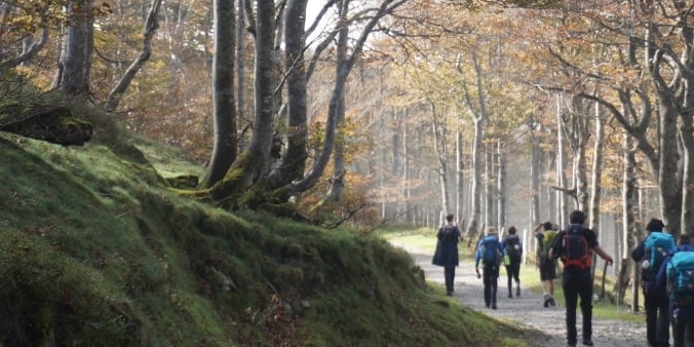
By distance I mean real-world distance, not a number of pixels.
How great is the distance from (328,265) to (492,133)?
29850 mm

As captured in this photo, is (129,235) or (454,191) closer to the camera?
(129,235)

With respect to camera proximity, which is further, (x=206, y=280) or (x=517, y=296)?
(x=517, y=296)

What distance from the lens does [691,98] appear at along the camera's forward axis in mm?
17253

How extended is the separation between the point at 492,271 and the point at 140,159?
28.8 feet

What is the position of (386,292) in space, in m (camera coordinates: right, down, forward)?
(0.64, 1.93, 12.93)

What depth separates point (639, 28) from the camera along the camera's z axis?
19.0 meters

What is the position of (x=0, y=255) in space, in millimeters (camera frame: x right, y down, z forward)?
(-2344, 552, 5396)

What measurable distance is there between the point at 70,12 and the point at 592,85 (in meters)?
20.0

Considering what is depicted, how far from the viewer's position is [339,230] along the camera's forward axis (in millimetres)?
13797

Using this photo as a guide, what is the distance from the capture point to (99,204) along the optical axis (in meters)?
8.91

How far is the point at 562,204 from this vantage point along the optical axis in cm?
3112

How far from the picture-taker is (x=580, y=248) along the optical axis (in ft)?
40.4

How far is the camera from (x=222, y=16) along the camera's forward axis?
39.4 ft

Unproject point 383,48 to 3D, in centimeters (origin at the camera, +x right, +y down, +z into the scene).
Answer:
(133, -457, 2890)

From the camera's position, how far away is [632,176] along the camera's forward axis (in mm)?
22360

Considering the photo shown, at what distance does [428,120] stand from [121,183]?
40.8 meters

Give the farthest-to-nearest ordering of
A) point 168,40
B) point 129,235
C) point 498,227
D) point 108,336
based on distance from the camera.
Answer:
point 498,227
point 168,40
point 129,235
point 108,336

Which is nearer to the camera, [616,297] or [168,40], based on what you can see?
[616,297]

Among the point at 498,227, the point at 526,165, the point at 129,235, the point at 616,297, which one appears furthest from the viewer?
the point at 526,165

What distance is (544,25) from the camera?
20206 mm

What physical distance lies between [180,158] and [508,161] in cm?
5054

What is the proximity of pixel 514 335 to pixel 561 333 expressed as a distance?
1.29 m
